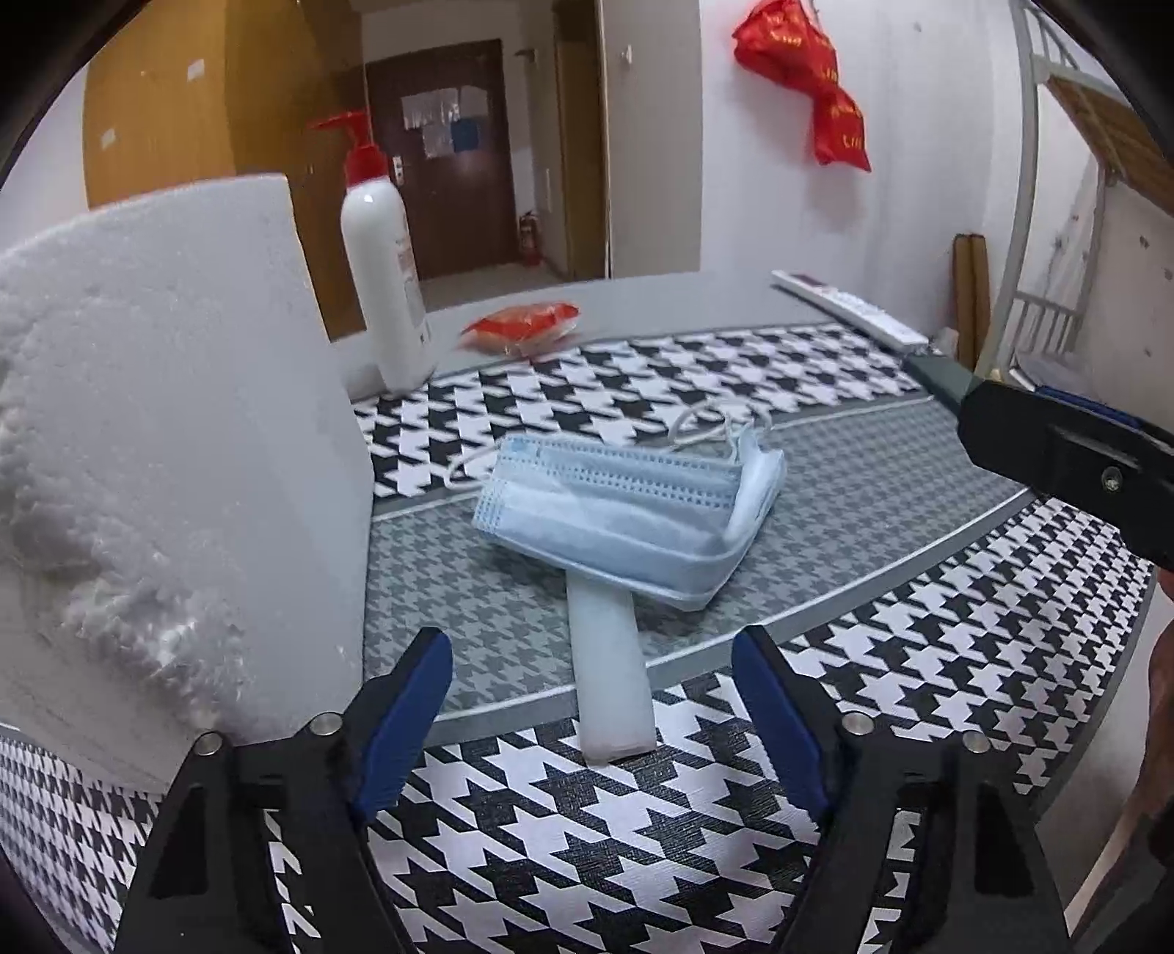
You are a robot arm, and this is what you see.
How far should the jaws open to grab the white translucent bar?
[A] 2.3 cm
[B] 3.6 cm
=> [A]
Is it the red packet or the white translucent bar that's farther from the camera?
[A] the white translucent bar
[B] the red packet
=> [B]
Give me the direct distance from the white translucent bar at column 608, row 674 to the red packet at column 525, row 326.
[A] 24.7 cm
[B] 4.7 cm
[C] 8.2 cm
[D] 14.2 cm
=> [A]
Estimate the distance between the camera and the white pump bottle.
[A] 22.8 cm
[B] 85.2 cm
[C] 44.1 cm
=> [A]
